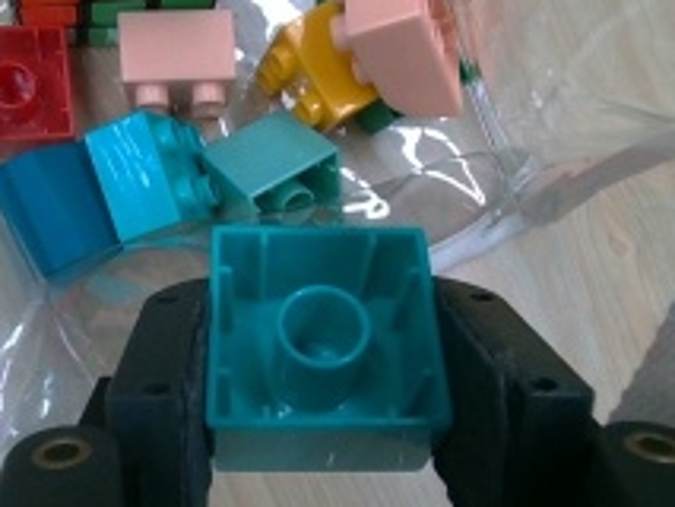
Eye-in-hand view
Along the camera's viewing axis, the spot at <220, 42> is 0.189 meters out.
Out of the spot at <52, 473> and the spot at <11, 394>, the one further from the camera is the spot at <11, 394>.
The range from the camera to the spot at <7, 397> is 0.195 meters.
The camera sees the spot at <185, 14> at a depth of 0.186 meters.
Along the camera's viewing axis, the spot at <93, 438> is 0.068 meters out.
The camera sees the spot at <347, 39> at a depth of 0.178 meters.
